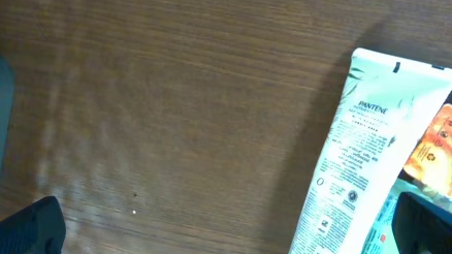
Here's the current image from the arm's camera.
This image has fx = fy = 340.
In which direction and by how much should the end effector translate sideways to align with the white Pantene tube @ (398, 88)? I need it in cm. Positive means right. +11.6
depth from camera for the white Pantene tube @ (398, 88)
I need it in cm. 23.0
